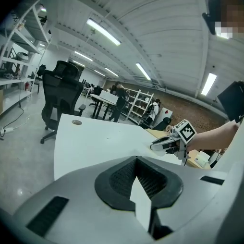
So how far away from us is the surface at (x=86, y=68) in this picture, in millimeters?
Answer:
4935
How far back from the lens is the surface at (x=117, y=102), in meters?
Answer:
2.409
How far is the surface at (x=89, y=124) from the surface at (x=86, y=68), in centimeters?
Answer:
680.1
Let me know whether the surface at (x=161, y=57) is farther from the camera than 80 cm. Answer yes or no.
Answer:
Yes.
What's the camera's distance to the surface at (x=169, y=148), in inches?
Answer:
9.5
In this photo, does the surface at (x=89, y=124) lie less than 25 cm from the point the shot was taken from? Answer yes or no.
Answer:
No.
